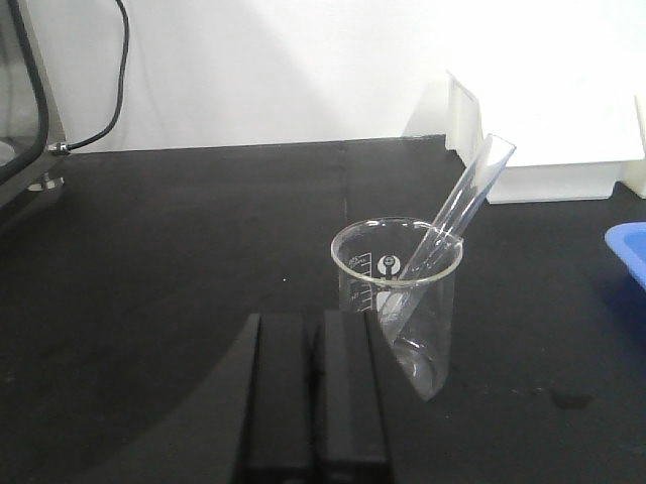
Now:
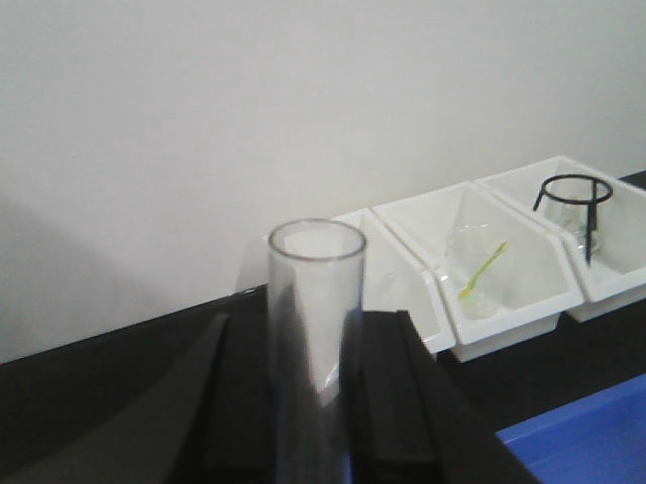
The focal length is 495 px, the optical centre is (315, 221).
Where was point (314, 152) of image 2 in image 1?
out of view
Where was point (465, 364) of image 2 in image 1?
[644, 199]
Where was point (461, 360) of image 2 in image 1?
[640, 194]
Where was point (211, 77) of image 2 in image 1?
out of view
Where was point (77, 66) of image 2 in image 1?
out of view
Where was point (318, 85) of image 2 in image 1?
out of view
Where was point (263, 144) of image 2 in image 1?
out of view
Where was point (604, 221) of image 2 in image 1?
out of view
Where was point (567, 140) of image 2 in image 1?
out of view
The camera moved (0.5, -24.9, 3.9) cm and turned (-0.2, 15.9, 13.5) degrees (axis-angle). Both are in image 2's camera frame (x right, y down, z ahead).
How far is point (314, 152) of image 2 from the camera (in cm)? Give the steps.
Match in image 1: out of view, so can't triangulate
Estimated depth ≈ 69.0 cm
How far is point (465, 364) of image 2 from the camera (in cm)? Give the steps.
Match in image 1: (644, 199)
Lens distortion: small
With the camera's turn undone = (644, 199) rotated by (0.2, -15.9, -13.5) degrees = (462, 148)
Parallax in y = 148 - 364 = -216 px
Pixels from centre = 148 - 221 = -73 px
Depth = (focal length × move down - pixels from centre × move ahead) / parallax = (495 × (-24.9) - (-73) × 3.9) / (-216) = (-12325.5 - (-284.7)) / (-216) = -12040.8 / (-216) = 55.7 cm
